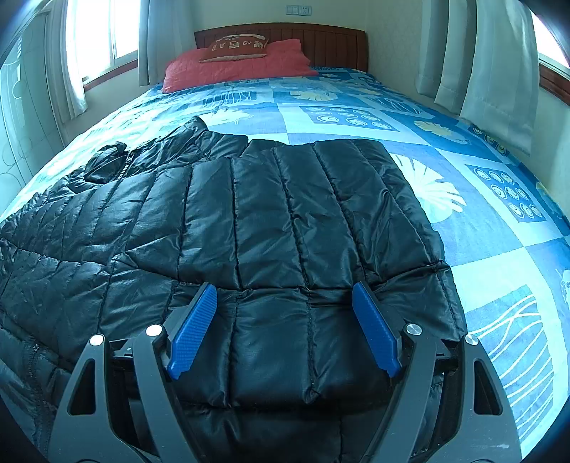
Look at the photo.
Q: Need to know the nearer one: the red pillow seen at (x=239, y=66) or the surface at (x=433, y=112).
A: the surface at (x=433, y=112)
Q: Need to know the nearer one: the surface at (x=326, y=310) or the black jacket seen at (x=271, y=228).
A: the surface at (x=326, y=310)
Q: Need to know the nearer one: the surface at (x=221, y=93) or the surface at (x=377, y=231).
A: the surface at (x=377, y=231)
Q: Need to know the nearer one: the surface at (x=388, y=256) or the surface at (x=357, y=155).
A: the surface at (x=388, y=256)
Q: Guess how far the surface at (x=234, y=200) is from the lens.
A: roughly 156 mm
Q: In the actual world, the red pillow seen at (x=239, y=66) is how far from the surface at (x=377, y=231)?
A: roughly 1103 mm
Q: Distance, the surface at (x=234, y=200) to the black jacket seen at (x=271, y=228)?
A: roughly 38 mm
